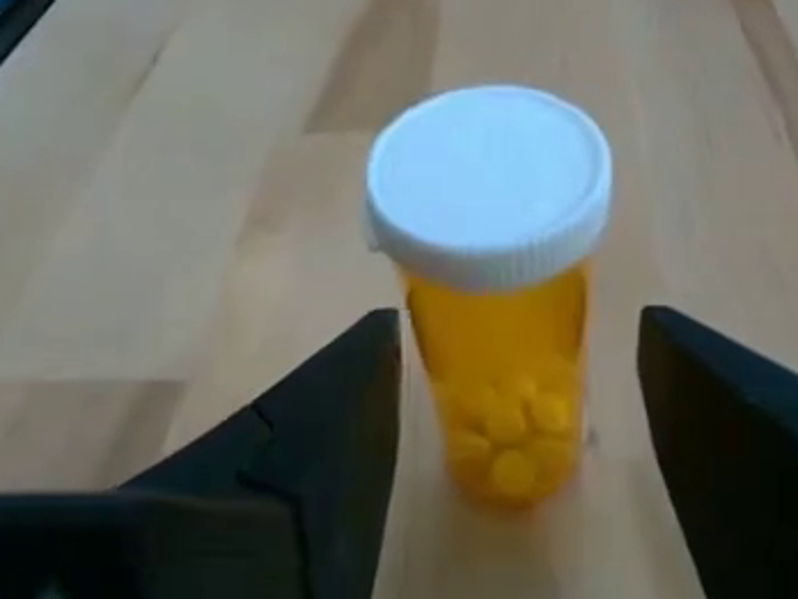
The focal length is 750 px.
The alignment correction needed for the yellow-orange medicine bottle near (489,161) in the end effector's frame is 1 cm to the left and 3 cm up.
